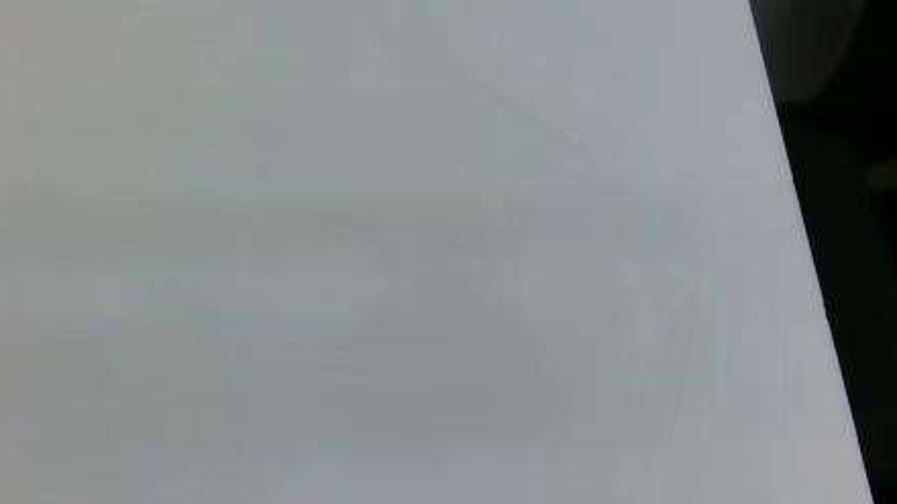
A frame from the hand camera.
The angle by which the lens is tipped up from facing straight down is 31 deg.
